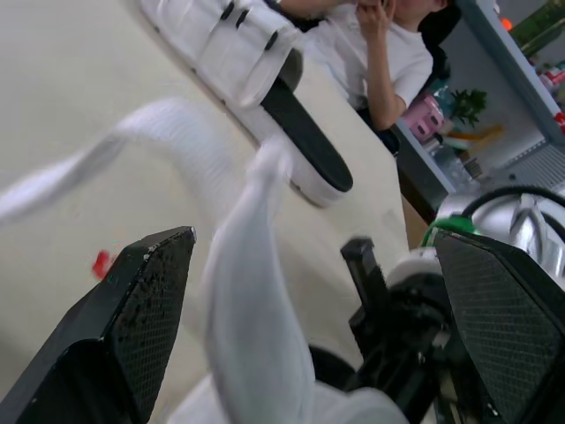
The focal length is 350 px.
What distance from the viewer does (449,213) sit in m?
0.189

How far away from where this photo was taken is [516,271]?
6.9 centimetres

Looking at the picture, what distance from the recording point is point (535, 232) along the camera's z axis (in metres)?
0.175

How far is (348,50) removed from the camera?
1059 millimetres

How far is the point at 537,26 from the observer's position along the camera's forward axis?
126.4cm

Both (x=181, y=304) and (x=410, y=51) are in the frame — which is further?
(x=410, y=51)

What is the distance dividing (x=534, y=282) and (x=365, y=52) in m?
1.129

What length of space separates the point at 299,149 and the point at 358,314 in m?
0.154

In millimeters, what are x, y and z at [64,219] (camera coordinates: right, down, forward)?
(-88, 4, 138)

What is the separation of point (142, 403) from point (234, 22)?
26.6cm

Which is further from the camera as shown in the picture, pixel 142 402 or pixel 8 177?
pixel 8 177

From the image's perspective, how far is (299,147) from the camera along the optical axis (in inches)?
11.50

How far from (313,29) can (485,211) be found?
1.092 metres

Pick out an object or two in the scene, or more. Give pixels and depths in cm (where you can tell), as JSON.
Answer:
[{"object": "strap", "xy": [255, 299]}, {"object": "white shirt", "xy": [405, 60], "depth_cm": 111.4}]

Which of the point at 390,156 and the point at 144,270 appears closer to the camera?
the point at 144,270

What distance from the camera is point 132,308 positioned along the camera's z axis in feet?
0.208

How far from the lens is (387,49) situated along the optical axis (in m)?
0.981

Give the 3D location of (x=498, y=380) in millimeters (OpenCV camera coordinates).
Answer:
(45, 36, 72)
